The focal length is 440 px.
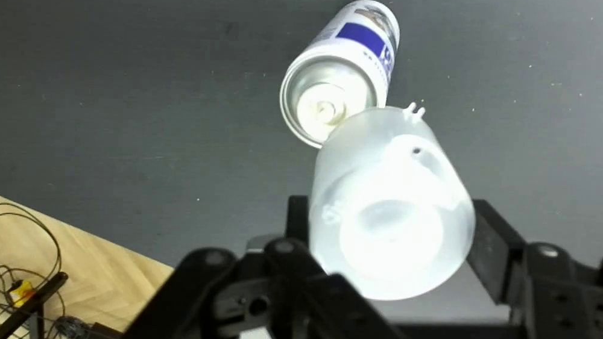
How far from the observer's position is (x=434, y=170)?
0.526ft

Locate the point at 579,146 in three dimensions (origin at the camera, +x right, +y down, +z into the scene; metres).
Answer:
(0.250, -0.021, 0.395)

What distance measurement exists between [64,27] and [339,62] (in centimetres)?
36.4

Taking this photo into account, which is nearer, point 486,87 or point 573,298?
point 573,298

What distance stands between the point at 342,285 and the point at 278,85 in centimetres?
36.0

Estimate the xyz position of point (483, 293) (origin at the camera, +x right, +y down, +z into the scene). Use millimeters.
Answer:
(207, 142, 501)

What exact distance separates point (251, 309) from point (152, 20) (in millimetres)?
395

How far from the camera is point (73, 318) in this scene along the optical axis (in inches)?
83.33

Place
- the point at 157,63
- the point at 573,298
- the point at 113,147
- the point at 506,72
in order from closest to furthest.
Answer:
the point at 573,298, the point at 506,72, the point at 157,63, the point at 113,147

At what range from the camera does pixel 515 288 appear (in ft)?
0.417

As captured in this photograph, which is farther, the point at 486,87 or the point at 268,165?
the point at 268,165

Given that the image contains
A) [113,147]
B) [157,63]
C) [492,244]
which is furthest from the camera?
[113,147]

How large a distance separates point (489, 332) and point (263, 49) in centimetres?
37.2

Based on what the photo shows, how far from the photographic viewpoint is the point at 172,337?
0.285ft

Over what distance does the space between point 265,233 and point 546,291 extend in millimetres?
454

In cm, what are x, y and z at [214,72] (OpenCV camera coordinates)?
(-8.7, -9.8, 44.9)

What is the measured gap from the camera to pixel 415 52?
0.391 metres

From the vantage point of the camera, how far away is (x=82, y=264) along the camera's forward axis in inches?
75.52

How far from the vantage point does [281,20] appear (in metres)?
0.407

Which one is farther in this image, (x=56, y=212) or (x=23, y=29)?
(x=56, y=212)

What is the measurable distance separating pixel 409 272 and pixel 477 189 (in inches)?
12.10

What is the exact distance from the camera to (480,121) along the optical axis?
1.331 feet

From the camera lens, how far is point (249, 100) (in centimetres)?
45.5
